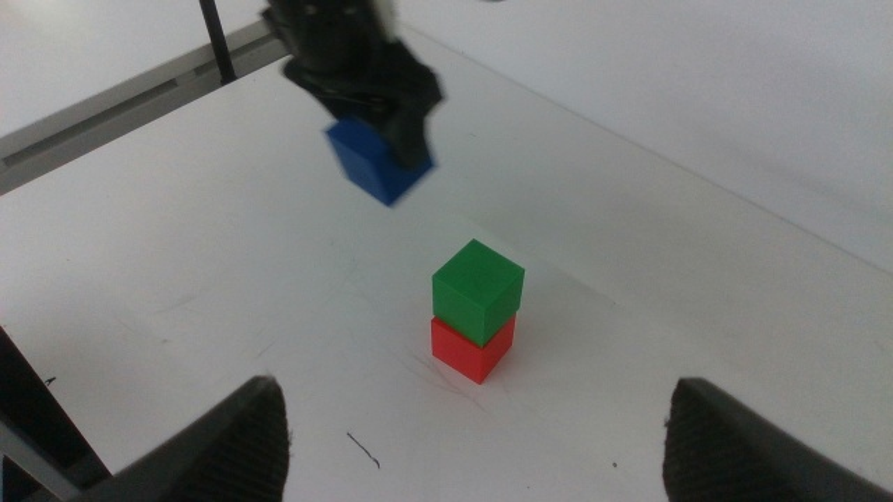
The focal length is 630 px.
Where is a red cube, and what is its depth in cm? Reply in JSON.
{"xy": [472, 347], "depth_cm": 48.6}
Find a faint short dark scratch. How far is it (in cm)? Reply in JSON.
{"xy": [364, 449], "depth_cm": 48.5}
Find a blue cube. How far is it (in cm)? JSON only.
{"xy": [377, 158], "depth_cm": 39.7}
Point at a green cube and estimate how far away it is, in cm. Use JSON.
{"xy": [476, 287], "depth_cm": 45.7}
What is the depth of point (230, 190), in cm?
67.0
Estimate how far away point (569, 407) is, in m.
0.507
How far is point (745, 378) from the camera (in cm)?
52.9
